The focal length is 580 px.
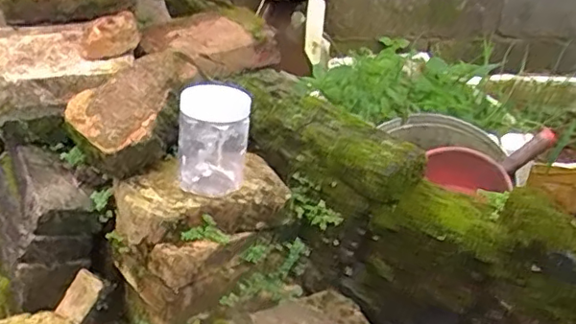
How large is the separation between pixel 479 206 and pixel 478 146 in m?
0.332

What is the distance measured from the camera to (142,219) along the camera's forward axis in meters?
0.697

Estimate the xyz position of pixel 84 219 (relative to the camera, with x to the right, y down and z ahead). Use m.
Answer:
(-0.277, 0.079, 0.798)

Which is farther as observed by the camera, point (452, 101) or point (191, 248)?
point (452, 101)

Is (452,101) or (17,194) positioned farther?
(452,101)

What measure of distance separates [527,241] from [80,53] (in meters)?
0.712

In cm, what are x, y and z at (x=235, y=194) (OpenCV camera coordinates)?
(-6.9, 4.2, 76.8)

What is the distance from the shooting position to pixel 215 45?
1.010 metres

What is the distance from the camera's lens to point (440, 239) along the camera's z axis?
0.747 m

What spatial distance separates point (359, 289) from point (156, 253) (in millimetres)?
300

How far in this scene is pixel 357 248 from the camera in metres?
0.818

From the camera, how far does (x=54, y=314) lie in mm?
800

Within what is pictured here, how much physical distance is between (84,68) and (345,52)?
104.2 cm

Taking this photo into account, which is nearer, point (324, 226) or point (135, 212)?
point (135, 212)

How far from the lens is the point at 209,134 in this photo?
79.3 cm

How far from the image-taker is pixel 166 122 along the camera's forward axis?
797 millimetres

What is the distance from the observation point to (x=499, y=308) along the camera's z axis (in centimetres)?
75.1

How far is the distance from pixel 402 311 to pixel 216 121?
14.84 inches

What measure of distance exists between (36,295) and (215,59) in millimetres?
461

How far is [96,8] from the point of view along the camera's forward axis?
1051 mm

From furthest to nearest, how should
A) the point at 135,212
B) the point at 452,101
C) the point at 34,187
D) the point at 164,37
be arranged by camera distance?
the point at 452,101 → the point at 164,37 → the point at 34,187 → the point at 135,212

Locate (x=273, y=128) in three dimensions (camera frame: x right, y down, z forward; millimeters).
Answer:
(-22, -50, 880)

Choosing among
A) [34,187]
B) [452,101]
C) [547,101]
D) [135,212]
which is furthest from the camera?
[547,101]
